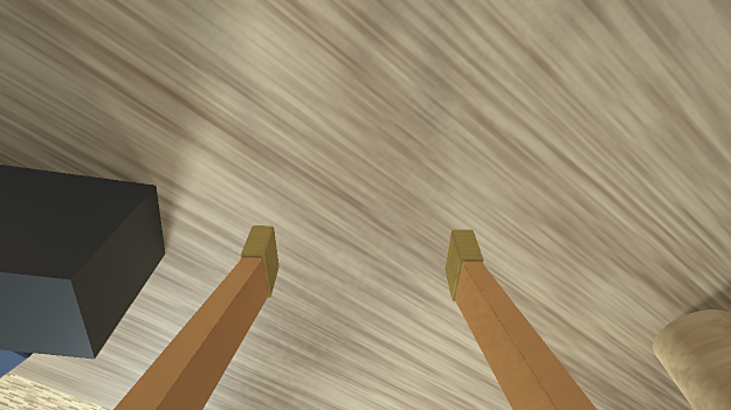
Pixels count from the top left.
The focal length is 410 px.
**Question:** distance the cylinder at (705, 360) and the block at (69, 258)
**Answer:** 0.296 m

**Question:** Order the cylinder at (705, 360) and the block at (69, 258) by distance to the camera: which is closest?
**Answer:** the block

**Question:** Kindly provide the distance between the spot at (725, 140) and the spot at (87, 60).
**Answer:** 0.267 m

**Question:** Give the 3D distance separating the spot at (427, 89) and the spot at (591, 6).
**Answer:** 0.065 m

